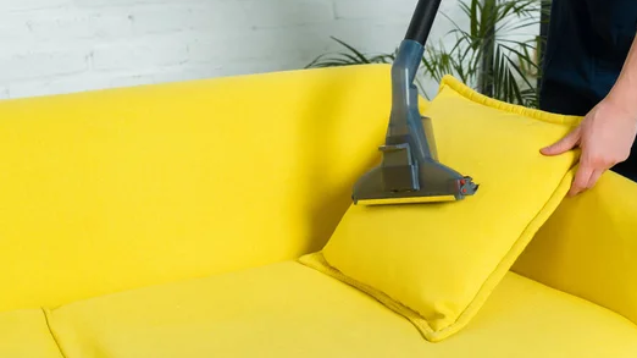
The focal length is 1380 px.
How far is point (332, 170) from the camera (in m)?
2.388
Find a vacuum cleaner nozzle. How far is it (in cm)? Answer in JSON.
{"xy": [409, 149], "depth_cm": 210.2}
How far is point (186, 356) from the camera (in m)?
1.957
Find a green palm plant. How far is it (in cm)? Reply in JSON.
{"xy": [478, 47], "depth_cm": 323.5}
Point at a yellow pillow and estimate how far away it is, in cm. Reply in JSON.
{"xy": [457, 232], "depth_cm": 206.4}
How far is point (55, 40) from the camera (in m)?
2.835
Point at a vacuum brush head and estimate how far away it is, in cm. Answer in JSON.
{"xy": [416, 188], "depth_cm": 210.5}
